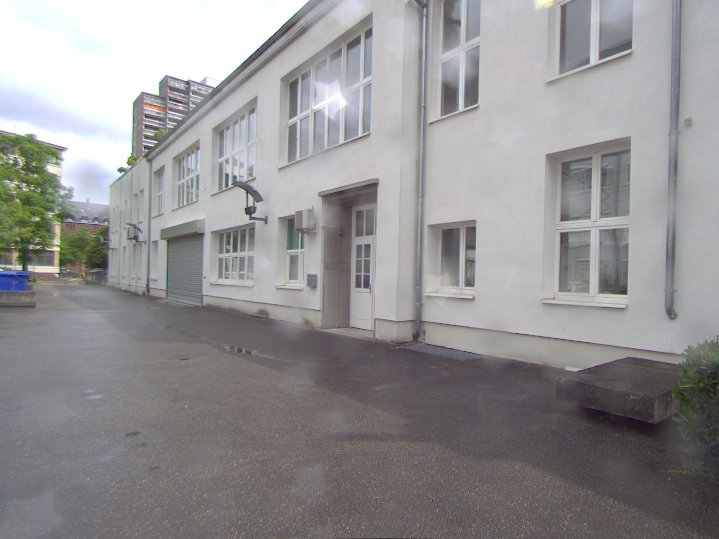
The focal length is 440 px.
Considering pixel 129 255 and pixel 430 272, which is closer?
pixel 430 272

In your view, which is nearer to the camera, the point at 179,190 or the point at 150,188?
the point at 179,190

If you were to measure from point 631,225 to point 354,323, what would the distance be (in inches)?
294

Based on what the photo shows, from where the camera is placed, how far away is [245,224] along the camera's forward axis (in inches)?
672

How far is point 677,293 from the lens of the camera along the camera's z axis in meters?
5.66

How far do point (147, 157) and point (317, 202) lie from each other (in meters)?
21.4

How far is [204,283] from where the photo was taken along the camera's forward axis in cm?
1976

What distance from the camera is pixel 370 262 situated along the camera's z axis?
11.6 meters

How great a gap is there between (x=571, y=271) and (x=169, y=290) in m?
21.7

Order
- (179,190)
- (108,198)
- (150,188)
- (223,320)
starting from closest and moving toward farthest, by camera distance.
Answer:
(223,320), (179,190), (150,188), (108,198)

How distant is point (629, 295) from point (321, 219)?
785 centimetres

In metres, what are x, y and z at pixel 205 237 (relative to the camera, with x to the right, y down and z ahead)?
(-6.68, -1.32, 19.75)

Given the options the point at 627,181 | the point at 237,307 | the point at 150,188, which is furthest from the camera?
the point at 150,188

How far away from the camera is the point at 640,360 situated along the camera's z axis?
18.8 feet

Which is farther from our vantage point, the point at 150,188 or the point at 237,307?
the point at 150,188

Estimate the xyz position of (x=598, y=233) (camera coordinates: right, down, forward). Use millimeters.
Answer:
(3905, -560, 7007)

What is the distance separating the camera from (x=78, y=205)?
5136cm

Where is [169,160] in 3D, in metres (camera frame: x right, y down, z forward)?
(-10.36, -5.74, 24.87)

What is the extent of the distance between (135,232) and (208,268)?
12305mm

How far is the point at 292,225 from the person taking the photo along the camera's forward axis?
12.3 meters

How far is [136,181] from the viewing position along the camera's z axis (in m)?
31.5

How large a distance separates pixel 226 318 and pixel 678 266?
11463 millimetres

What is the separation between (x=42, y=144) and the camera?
4813 cm
